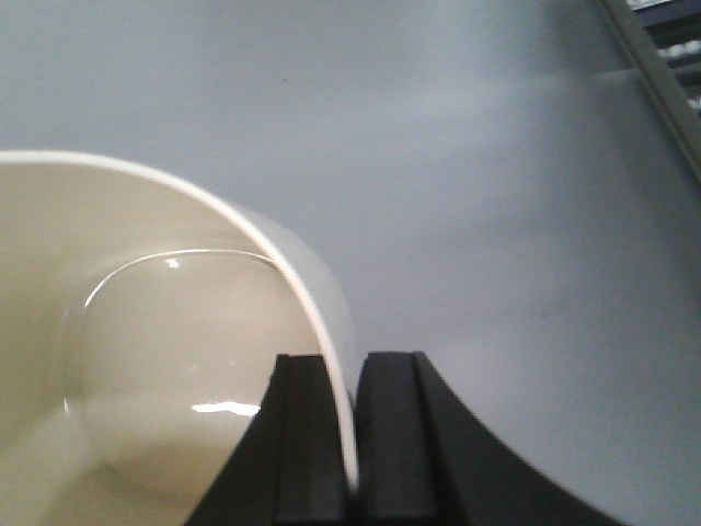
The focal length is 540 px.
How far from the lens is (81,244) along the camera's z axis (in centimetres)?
15.0

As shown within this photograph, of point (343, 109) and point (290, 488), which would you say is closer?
point (290, 488)

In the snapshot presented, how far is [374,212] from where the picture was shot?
1274 millimetres

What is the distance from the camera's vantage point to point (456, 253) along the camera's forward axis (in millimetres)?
1117

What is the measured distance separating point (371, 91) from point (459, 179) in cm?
40.4

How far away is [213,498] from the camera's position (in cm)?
7.3

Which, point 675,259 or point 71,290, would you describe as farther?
point 675,259

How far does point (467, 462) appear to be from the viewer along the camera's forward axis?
0.076m

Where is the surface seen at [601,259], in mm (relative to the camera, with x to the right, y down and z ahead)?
(504, 28, 1094)

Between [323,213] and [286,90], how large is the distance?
57.5 centimetres

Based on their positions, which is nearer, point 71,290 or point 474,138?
point 71,290

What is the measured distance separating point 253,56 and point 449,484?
1.732 meters

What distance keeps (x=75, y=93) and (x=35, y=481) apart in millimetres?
1137

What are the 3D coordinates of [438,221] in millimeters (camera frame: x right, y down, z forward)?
(196, -52, 1204)

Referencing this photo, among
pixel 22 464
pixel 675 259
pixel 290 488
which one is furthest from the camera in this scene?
pixel 675 259

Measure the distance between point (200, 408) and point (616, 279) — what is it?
102.8cm

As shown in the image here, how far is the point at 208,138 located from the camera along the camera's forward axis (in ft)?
5.192

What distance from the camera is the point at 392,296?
3.363 ft

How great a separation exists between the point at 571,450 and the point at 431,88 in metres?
1.002

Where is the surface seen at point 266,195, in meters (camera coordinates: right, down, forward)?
(-0.232, -0.138, 1.506)

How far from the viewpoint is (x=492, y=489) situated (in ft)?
0.230

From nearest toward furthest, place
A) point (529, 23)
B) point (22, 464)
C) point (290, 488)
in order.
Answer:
point (290, 488) < point (22, 464) < point (529, 23)

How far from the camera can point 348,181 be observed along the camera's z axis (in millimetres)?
1450
